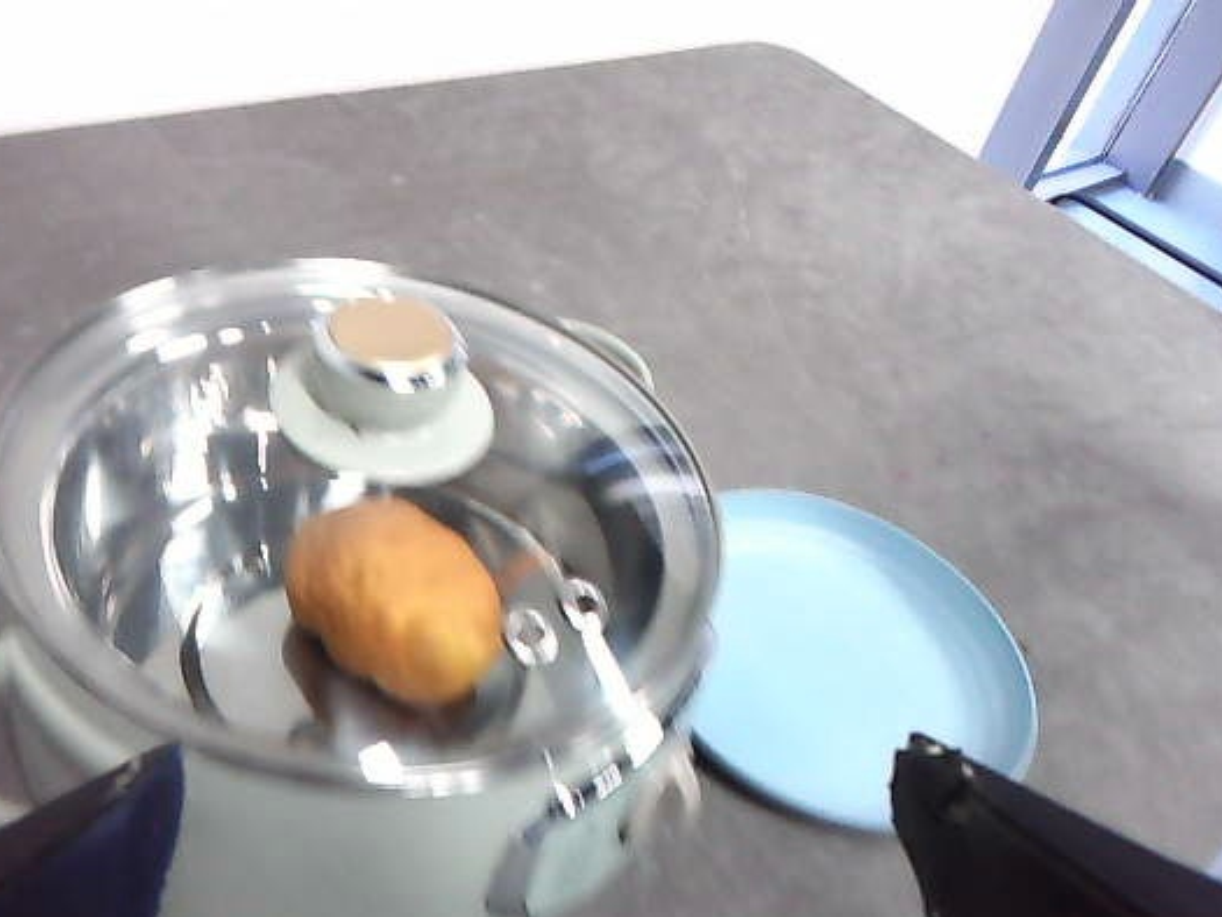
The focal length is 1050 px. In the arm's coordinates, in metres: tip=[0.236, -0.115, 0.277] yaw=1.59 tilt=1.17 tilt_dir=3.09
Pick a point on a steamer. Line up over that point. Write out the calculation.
Steamer: pixel (315, 862)
Where the gripper would land: below the picture
Error right in the picture ≈ -0.037 m
Error up in the picture ≈ 0.082 m
Picture right, in the arm's axes = (cos(yaw), sin(yaw)) = (cos(1.59), sin(1.59)) = (-0.019, 1.000)
Picture up, in the arm's axes = (-sin(yaw), cos(yaw)) = (-1.000, -0.019)
Move = error right * picture right + error up * picture up = -0.037 * (-0.019, 1.000) + 0.082 * (-1.000, -0.019) = (-0.081, -0.039) m
Goal = tip + move = (0.236, -0.115) + (-0.081, -0.039) = (0.155, -0.154) m
Length of the move = sqrt((-0.081)^2 + (-0.039)^2) = 0.090 m
Lined up already (within 0.02 m)? 0.090 >= 0.02, so no
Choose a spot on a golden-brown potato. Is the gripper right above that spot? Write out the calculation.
Golden-brown potato: pixel (392, 601)
Where the gripper would land: below the picture
Error right in the picture ≈ -0.027 m
Error up in the picture ≈ 0.179 m
Picture right, in the arm's axes = (cos(yaw), sin(yaw)) = (cos(1.59), sin(1.59)) = (-0.019, 1.000)
Picture up, in the arm's axes = (-sin(yaw), cos(yaw)) = (-1.000, -0.019)
Move = error right * picture right + error up * picture up = -0.027 * (-0.019, 1.000) + 0.179 * (-1.000, -0.019) = (-0.178, -0.030) m
Goal = tip + move = (0.236, -0.115) + (-0.178, -0.030) = (0.058, -0.145) m
Length of the move = sqrt((-0.178)^2 + (-0.030)^2) = 0.181 m
Lined up (within 0.02 m)? 0.181 >= 0.02, so no
